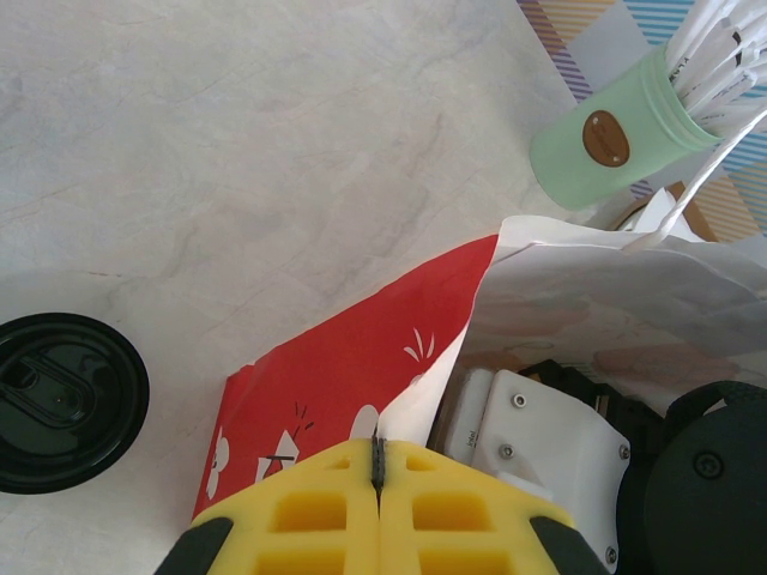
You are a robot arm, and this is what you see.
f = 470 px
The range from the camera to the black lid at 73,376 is 25.7 cm.
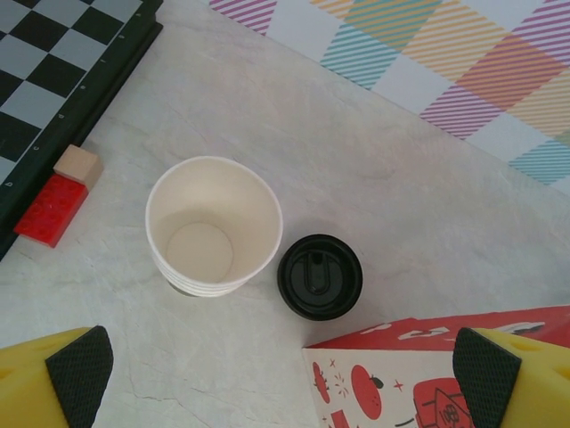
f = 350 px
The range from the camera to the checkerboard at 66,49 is 35.7 cm.
